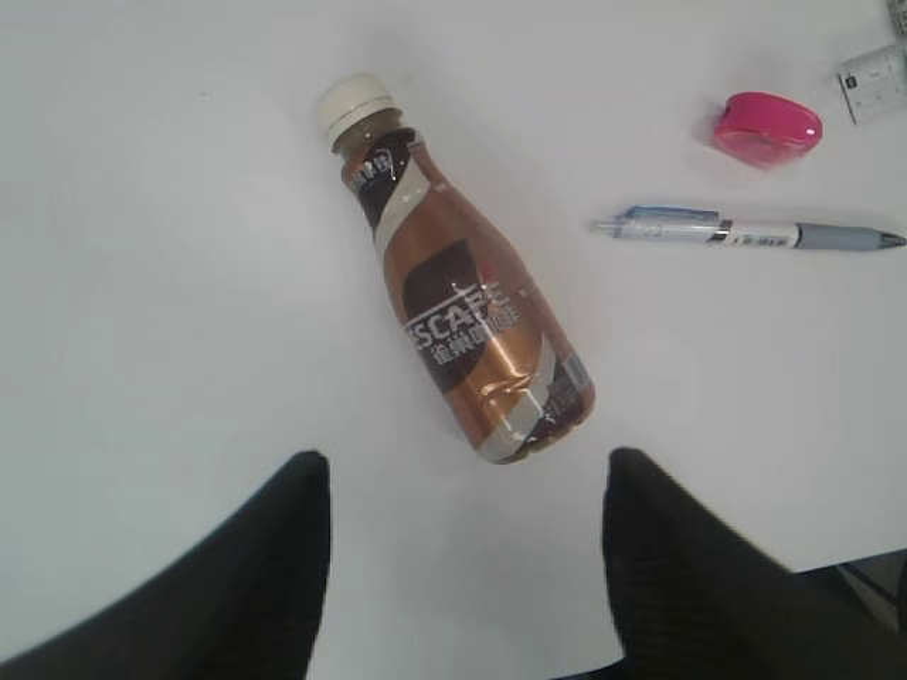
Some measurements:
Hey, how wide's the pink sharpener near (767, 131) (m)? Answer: 0.039 m
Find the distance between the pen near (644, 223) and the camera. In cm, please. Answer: 31.7 cm
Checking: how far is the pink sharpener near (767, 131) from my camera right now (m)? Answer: 0.298 m
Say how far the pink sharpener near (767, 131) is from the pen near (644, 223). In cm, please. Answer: 6.2 cm
